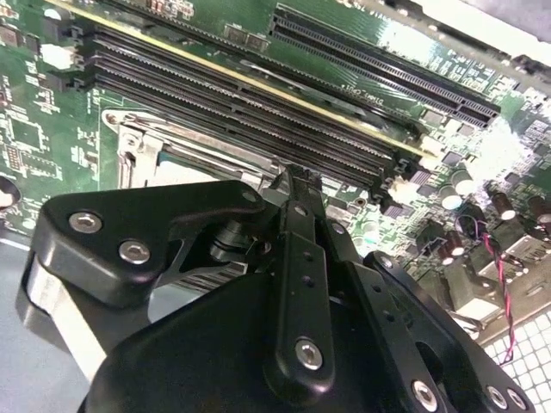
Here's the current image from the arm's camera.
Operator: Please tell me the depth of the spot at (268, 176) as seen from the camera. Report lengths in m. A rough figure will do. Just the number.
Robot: 0.17
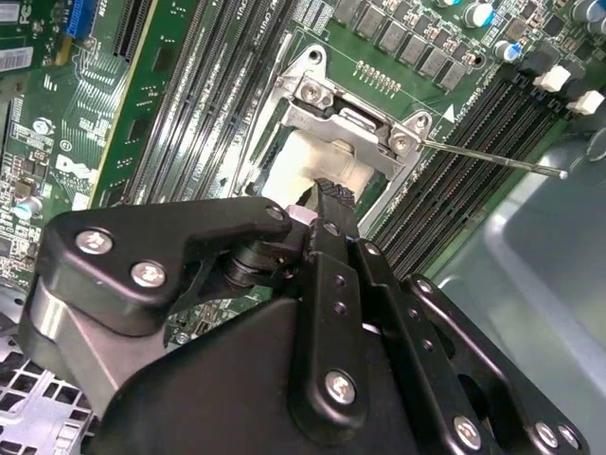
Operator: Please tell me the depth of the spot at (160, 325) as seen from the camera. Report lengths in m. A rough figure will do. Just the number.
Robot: 0.07
